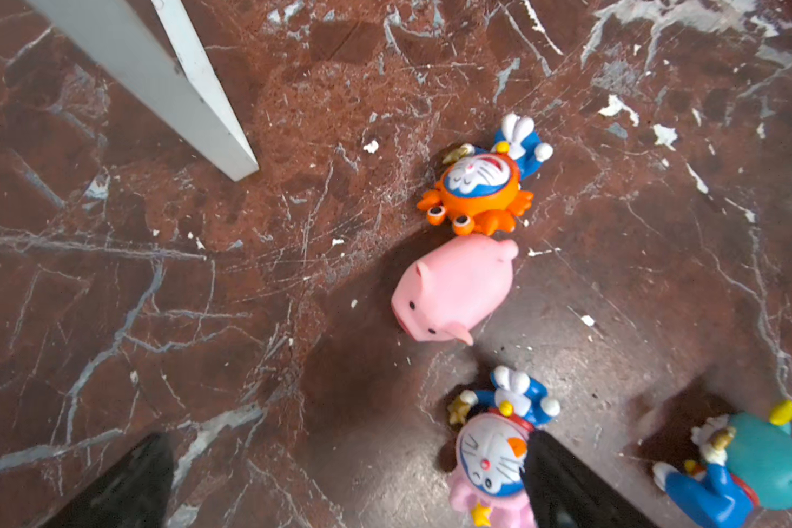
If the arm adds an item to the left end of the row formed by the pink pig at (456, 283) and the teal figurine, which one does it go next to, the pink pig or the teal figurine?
The pink pig.
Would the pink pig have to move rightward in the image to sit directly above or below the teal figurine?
Yes.
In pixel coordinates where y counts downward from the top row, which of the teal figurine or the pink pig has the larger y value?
The teal figurine.
